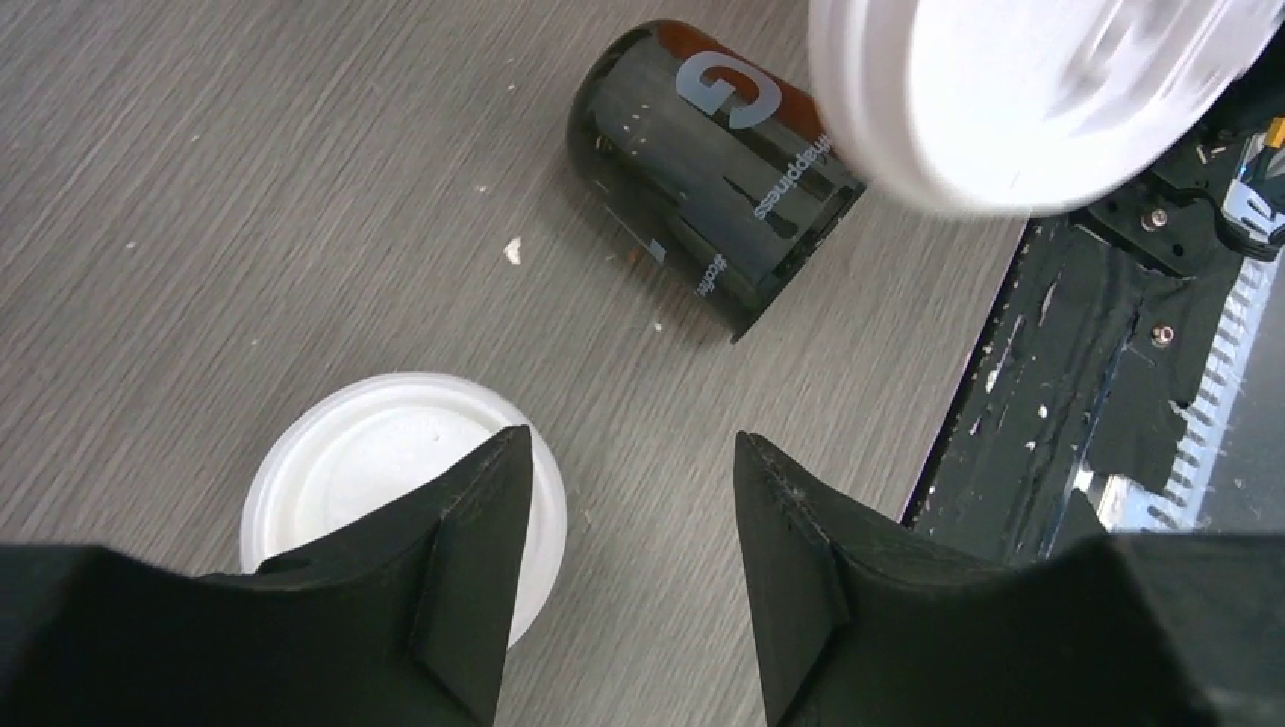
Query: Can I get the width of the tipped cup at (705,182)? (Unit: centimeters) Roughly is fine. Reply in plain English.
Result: Measured across, the tipped cup at (705,182) comes to 7 cm.
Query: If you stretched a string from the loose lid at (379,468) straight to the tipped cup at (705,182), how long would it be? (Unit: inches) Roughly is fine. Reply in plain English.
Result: The distance of the loose lid at (379,468) from the tipped cup at (705,182) is about 5 in.
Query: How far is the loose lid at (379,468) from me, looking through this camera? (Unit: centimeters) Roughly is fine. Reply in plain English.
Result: The camera sees the loose lid at (379,468) at a depth of 20 cm.
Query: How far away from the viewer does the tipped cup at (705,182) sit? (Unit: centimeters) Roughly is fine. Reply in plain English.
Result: The camera sees the tipped cup at (705,182) at a depth of 20 cm.
